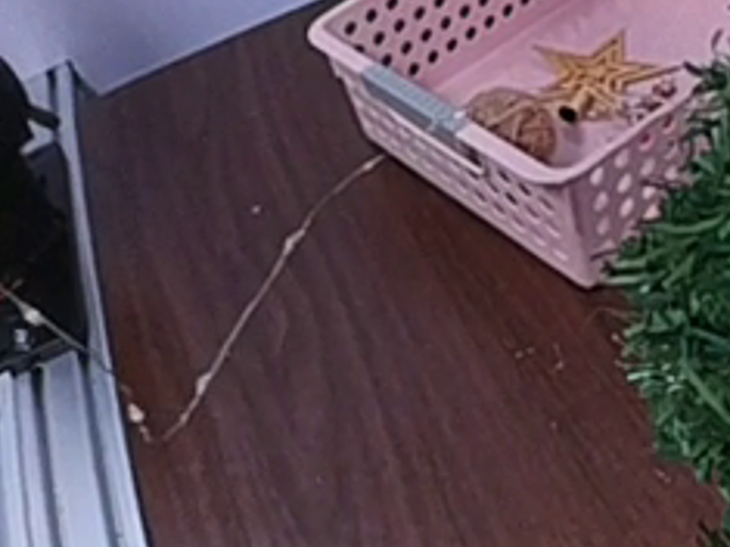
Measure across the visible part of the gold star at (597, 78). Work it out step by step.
Actual size ≈ 6.9 cm
Edges: (547, 87), (663, 68)
Size in pixels = √((663 − 547)² + (87 − 68)²) = 118 px
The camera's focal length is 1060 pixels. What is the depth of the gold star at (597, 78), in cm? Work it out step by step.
Distance from the camera = focal length × actual size ÷ size in pixels = 1060 × 6.9 ÷ 118 = 62.0 cm
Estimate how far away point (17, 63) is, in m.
0.738
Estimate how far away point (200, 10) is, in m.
0.777
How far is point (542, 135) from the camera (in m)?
0.539
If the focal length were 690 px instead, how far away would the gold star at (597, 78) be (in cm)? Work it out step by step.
Distance from the camera = focal length × actual size ÷ size in pixels = 690 × 6.9 ÷ 118 = 40.3 cm
